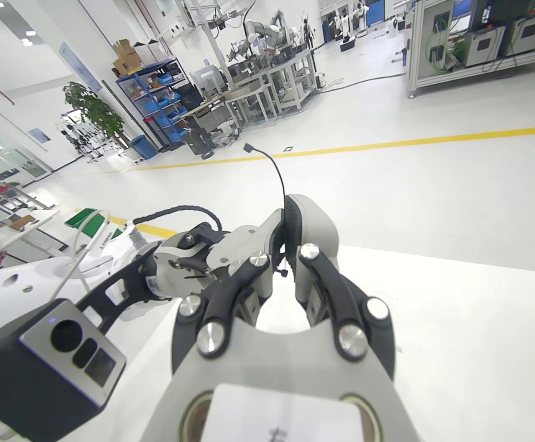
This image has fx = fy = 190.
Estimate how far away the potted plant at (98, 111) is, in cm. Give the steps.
Physical span ~ 59.4 cm
Edge pixels: (90, 121), (106, 103)
Apparent span = sqrt((106 - 90)**2 + (121 - 103)**2) = 24 px
Depth = focal length * physical span / apparent span = 190 * 59.4 / 24 = 470.2 cm
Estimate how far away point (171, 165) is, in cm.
407.4
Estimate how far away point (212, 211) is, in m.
2.15
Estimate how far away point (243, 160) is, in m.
2.91
